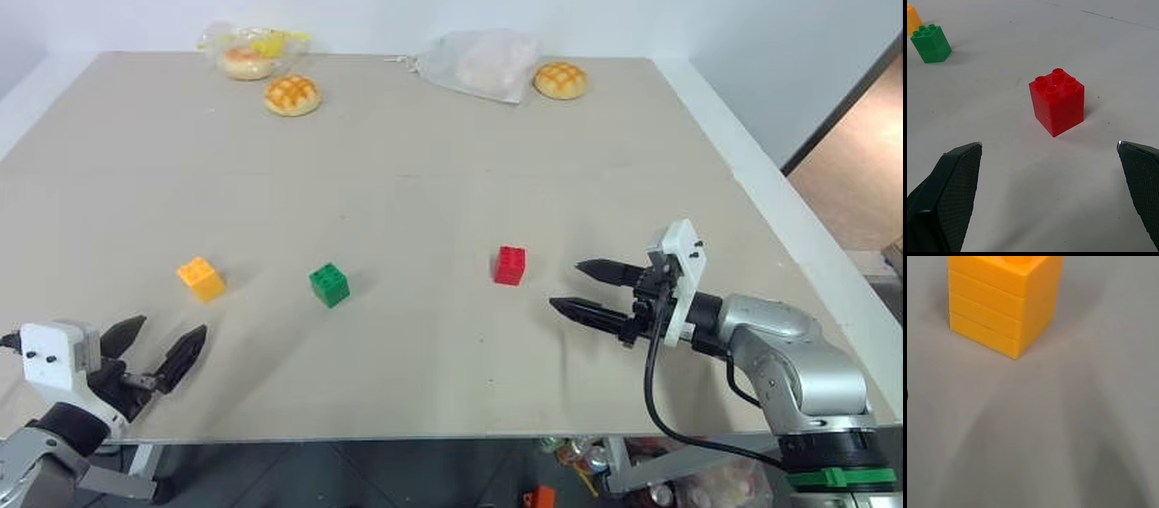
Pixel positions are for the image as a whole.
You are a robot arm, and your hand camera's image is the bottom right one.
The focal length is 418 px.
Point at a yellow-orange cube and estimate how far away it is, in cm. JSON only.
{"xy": [1005, 280], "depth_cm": 13.8}
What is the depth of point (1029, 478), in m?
0.121
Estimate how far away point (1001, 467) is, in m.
0.123
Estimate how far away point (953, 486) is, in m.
0.117
